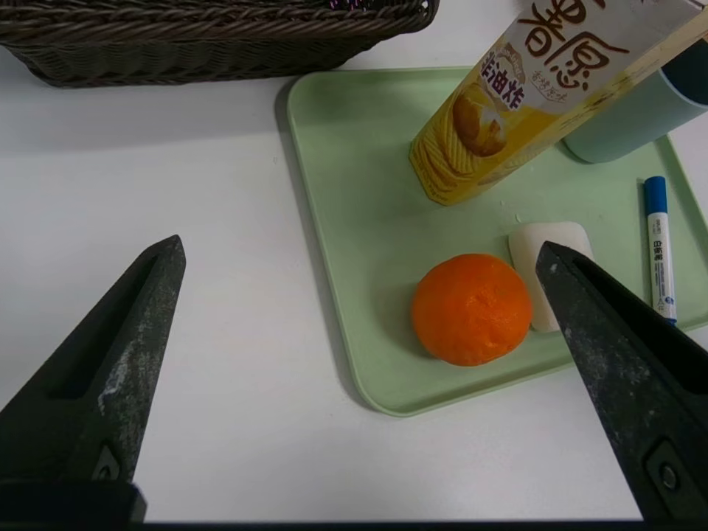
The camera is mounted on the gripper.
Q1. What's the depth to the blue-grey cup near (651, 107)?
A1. 37.2 centimetres

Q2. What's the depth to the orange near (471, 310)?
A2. 29.0 centimetres

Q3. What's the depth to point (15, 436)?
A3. 6.4 centimetres

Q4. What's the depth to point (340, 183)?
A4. 36.3 centimetres

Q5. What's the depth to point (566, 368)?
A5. 37.6 centimetres

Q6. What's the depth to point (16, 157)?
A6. 29.2 centimetres

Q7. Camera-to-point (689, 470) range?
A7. 7.6 centimetres

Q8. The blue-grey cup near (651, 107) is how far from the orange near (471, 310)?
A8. 22.8 centimetres

